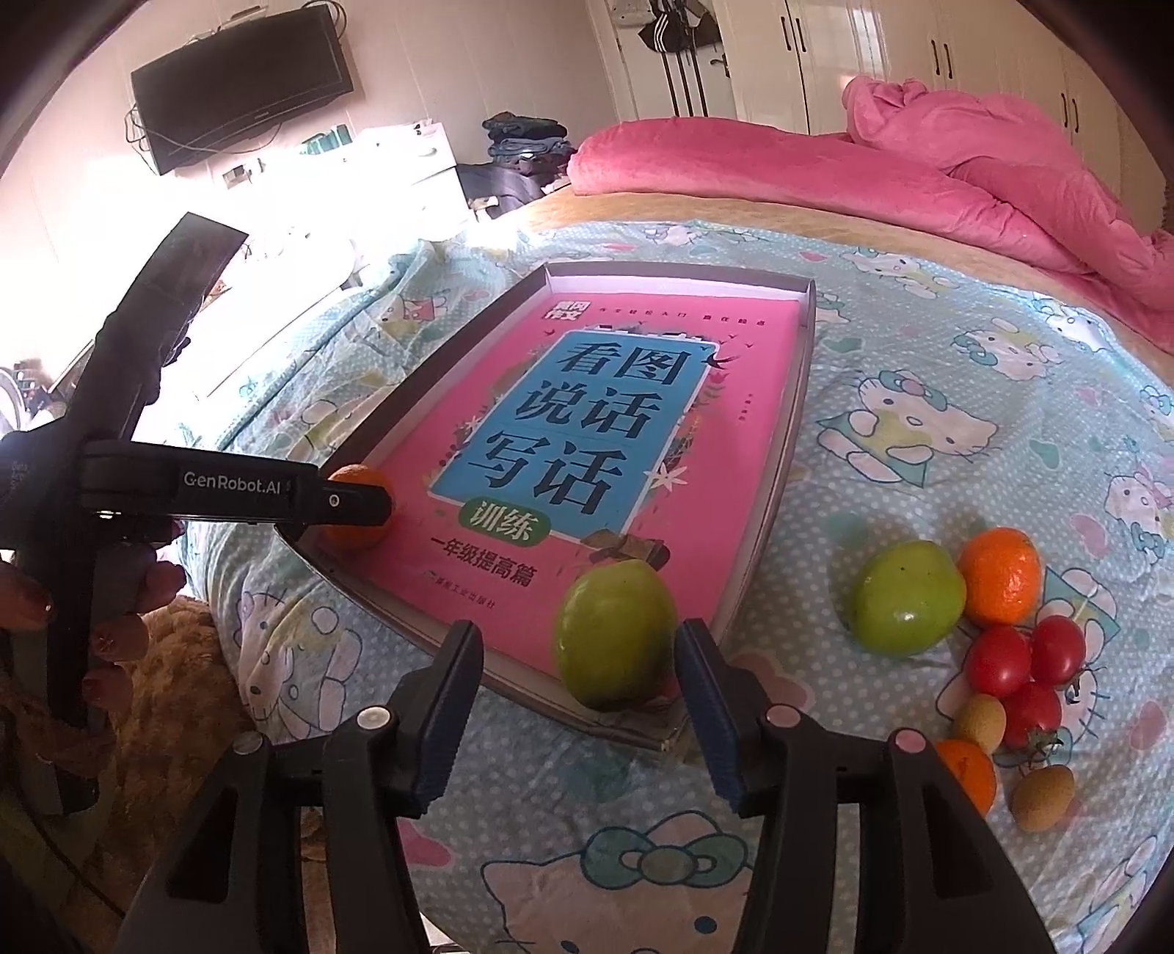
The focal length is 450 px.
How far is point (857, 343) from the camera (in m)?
0.254
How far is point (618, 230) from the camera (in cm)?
46.5
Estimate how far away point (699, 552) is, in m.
0.177
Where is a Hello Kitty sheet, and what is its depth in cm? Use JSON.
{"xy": [963, 405], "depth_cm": 20.1}
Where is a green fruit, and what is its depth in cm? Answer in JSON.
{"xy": [617, 614], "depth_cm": 12.8}
